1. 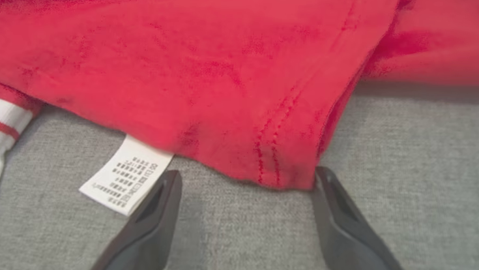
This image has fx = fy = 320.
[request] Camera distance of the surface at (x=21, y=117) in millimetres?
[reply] 153 mm.
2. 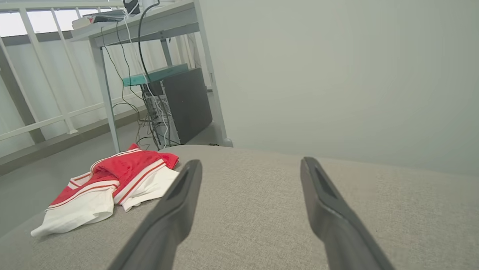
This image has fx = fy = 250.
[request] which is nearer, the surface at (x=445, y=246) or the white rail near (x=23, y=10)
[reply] The surface at (x=445, y=246).
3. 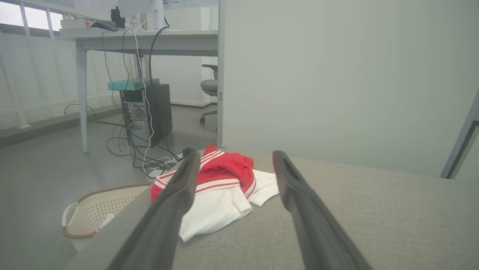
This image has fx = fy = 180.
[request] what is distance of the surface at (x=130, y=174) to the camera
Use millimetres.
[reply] 1131 mm.
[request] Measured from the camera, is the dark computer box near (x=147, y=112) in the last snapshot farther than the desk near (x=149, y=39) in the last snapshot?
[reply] Yes.
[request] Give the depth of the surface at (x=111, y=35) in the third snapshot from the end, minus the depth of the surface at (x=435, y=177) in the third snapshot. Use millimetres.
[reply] -294 mm.
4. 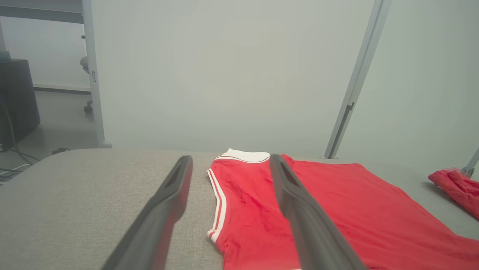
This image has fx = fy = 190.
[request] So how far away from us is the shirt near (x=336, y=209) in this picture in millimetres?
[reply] 331 mm.
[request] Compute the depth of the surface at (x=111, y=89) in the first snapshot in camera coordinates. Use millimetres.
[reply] 144 mm.
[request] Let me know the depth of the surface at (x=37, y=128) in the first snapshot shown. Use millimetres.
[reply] 156 mm.
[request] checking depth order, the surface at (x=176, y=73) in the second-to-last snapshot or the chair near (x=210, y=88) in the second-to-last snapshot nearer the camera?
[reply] The chair near (x=210, y=88) in the second-to-last snapshot.
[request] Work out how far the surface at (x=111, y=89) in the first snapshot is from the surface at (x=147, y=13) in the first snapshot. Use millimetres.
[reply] 41 mm.
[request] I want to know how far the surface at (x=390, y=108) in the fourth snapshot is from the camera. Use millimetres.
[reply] 881 mm.
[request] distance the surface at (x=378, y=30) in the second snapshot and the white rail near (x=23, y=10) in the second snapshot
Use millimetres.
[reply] 2487 mm.
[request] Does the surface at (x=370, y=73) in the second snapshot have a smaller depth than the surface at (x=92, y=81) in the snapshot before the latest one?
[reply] Yes.
